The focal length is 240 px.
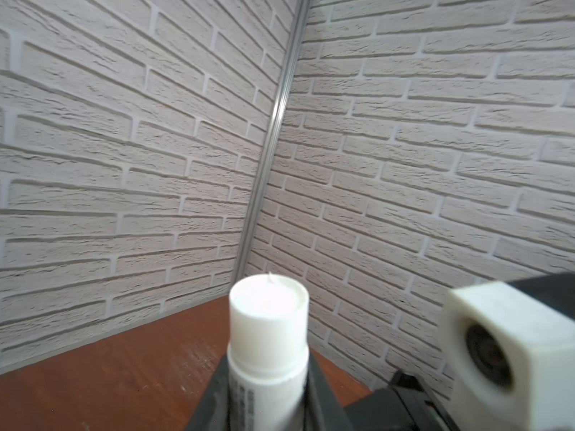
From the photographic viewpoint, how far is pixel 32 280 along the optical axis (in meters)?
0.39

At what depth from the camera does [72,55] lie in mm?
363

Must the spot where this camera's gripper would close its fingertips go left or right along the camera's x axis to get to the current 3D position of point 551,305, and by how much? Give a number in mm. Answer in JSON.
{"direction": "right", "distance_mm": 89}

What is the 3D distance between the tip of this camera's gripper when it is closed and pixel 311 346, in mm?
727

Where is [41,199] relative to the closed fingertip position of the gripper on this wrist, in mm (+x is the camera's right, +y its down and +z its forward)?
(-406, -79, 284)

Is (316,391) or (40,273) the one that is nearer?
(316,391)

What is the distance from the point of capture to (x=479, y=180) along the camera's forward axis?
553 millimetres

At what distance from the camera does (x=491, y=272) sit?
1.788ft

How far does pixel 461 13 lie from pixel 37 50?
78.9cm

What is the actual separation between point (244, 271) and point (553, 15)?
0.91 meters

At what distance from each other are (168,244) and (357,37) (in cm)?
71.9

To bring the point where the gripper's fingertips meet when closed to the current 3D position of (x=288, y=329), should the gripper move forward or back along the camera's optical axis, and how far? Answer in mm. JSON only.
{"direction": "back", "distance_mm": 28}

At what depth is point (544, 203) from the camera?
20.00 inches

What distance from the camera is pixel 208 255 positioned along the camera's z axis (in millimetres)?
744

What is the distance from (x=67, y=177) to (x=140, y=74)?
0.22m

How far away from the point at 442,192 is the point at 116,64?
2.313 ft

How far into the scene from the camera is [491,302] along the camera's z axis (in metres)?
0.09

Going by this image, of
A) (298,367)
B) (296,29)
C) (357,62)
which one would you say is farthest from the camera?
(296,29)

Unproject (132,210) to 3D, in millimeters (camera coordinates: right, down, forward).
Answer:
(-343, -9, 509)

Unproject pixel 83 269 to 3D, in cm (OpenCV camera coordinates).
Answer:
(-41.4, 10.1, 45.4)

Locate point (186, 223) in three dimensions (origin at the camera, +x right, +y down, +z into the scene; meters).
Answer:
(-0.278, 0.021, 0.638)

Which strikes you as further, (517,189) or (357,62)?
(357,62)

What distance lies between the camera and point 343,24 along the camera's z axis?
0.70 m

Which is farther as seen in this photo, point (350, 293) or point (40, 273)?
point (350, 293)

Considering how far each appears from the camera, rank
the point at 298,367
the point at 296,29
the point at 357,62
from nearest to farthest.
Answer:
the point at 298,367
the point at 357,62
the point at 296,29

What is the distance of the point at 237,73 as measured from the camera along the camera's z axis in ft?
2.09

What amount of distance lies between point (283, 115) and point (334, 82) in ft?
0.58
